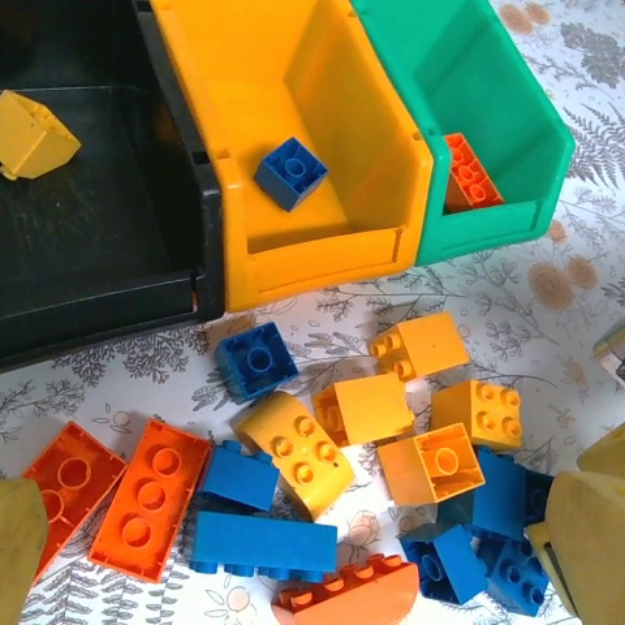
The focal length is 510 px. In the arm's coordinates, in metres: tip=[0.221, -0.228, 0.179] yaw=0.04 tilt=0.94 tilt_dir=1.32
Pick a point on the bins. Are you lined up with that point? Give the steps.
Bins: at (306, 261)
Where the gripper would land if lowered vertically: (173, 527)
Gap right in the picture ≈ 0.054 m
Gap up in the picture ≈ 0.127 m
Picture right, in the arm's axes = (cos(yaw), sin(yaw)) = (cos(0.04), sin(0.04)) = (0.999, 0.040)
Picture up, in the arm's axes = (-sin(yaw), cos(yaw)) = (-0.040, 0.999)
Move = gap right · picture right + gap up · picture up = 0.054 · (0.999, 0.040) + 0.127 · (-0.040, 0.999) = (0.049, 0.129) m
Target = tip + move = (0.221, -0.228) + (0.049, 0.129) = (0.270, -0.099) m
Length of the move = √(0.049² + 0.129²) = 0.138 m
Lined up (within 0.02 m)? 0.138 ≥ 0.02, so no
